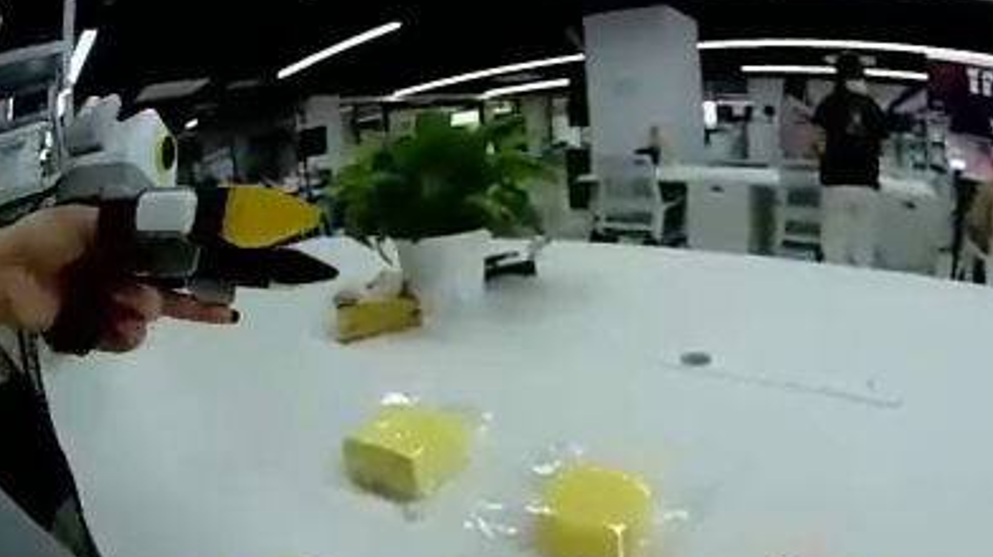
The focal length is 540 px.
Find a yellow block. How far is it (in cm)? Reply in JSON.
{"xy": [596, 512], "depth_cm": 32.9}
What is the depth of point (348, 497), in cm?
41.7
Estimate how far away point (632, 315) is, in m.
0.794
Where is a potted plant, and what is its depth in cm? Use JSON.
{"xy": [444, 186], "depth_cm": 79.2}
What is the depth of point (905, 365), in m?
0.551
